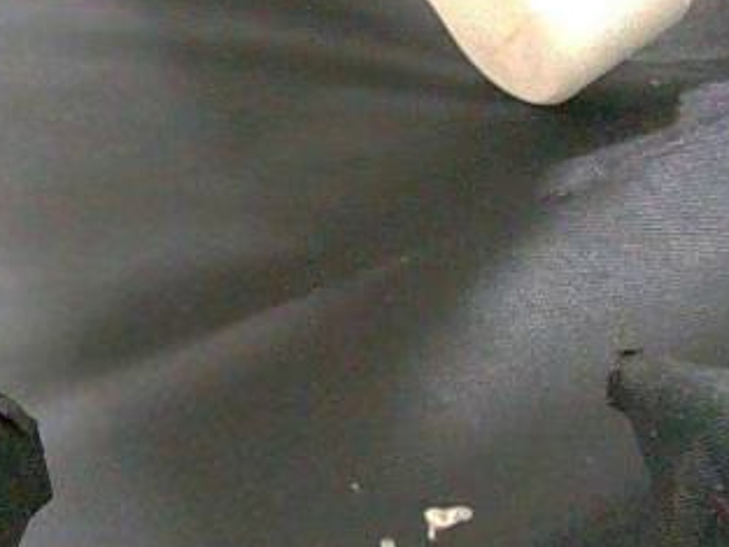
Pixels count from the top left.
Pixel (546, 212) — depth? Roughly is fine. about 23 cm
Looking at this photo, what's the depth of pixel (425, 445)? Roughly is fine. about 19 cm
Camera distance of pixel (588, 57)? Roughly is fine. about 23 cm
